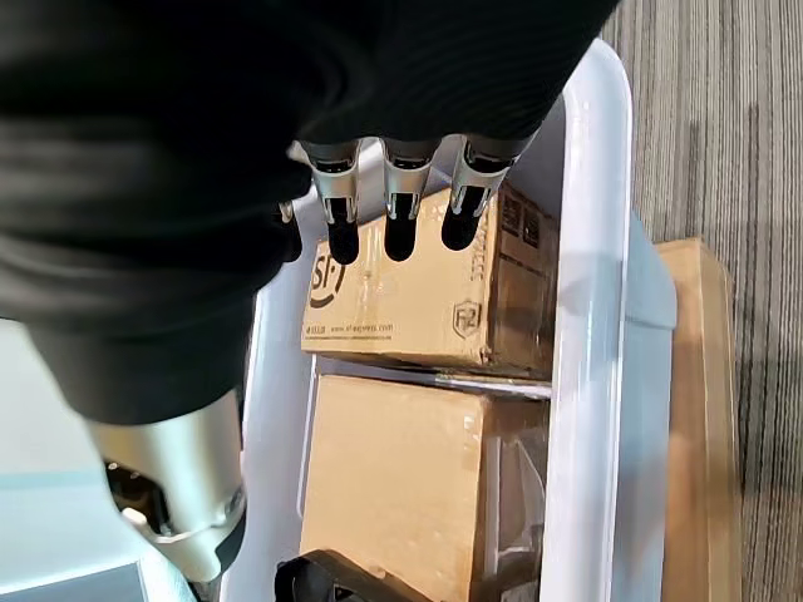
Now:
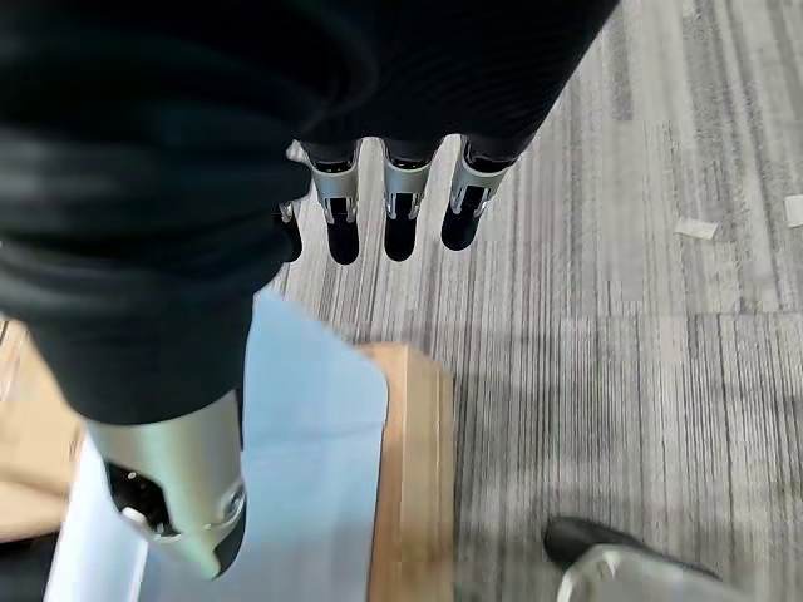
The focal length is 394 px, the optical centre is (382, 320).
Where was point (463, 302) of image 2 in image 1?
[742, 193]
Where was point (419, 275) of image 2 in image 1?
[672, 168]
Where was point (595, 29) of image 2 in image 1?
on the gripper
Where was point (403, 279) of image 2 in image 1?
[650, 177]
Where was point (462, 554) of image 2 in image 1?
[755, 483]
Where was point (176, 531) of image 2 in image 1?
on the gripper
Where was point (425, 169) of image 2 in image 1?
on the gripper
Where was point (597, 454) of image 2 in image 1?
out of view
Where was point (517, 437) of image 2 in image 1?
out of view
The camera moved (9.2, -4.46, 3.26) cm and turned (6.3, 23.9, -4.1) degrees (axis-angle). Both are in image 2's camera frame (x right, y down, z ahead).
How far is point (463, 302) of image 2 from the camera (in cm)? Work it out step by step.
Match in image 1: (742, 193)
Lens distortion: small
Corrected for the turn = (742, 193) rotated by (-6.3, -23.9, 4.1) degrees = (514, 277)
Parallax in x = 514 − 463 = 51 px
Pixels from centre = 514 − 382 = 132 px
Depth = (focal length × move right − pixels from centre × move ahead) / parallax = (394 × 9.2 − 132 × 3.26) / 51 = (3624.8 − 430.32) / 51 = 3194.48 / 51 = 62.6 cm
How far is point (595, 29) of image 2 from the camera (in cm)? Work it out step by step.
Match in image 1: it moves with the camera, so can't triangulate
Estimated depth ≈ 6.8 cm
